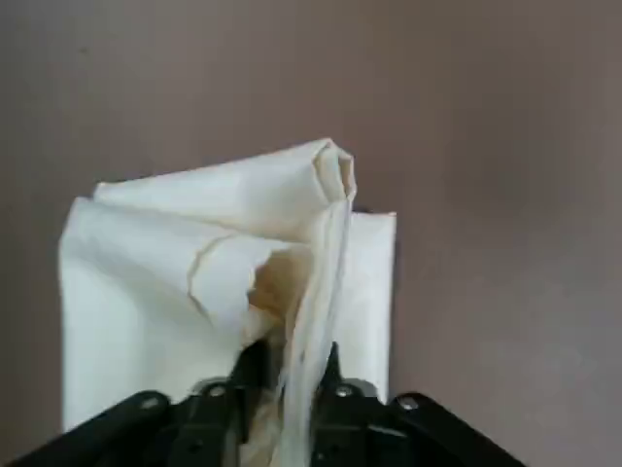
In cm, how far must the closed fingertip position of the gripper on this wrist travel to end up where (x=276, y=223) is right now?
5.9

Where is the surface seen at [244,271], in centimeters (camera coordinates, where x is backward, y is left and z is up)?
(-14.6, 2.6, -1.3)

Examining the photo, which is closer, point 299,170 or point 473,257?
point 299,170

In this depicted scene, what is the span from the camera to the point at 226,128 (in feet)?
0.781

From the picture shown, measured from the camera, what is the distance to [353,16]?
0.253 meters

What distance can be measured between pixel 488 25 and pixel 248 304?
0.259m

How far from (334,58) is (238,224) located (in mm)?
147

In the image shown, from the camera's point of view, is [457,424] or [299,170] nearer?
[457,424]

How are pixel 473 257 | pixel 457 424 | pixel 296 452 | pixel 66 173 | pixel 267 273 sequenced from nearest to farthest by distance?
pixel 457 424, pixel 296 452, pixel 267 273, pixel 66 173, pixel 473 257

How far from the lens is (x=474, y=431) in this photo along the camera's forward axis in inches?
3.62

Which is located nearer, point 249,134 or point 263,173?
point 263,173

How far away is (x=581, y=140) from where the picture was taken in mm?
267

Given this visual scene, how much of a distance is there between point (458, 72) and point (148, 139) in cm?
21.1

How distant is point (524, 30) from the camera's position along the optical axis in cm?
26.7

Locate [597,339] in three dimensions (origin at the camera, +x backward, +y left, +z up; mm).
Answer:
(-258, -196, -69)

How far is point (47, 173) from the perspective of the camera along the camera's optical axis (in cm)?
22.3

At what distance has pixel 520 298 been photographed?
9.96 inches

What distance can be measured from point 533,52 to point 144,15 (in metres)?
0.266

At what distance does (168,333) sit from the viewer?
175 millimetres

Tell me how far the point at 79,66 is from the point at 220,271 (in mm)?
179

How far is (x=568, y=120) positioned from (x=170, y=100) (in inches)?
10.77

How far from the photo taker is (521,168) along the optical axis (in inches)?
10.24

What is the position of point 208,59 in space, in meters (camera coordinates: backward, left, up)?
(-0.240, 0.067, 0.115)

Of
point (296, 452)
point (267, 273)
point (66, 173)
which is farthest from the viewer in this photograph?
point (66, 173)

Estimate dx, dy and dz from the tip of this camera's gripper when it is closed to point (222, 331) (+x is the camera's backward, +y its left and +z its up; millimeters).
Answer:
(-2, 30, 12)

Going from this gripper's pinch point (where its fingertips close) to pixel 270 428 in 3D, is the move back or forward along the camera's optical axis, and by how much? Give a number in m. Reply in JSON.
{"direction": "back", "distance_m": 0.026}

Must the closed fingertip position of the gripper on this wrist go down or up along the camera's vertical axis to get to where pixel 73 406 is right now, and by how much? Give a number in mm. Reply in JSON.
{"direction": "down", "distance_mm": 32}
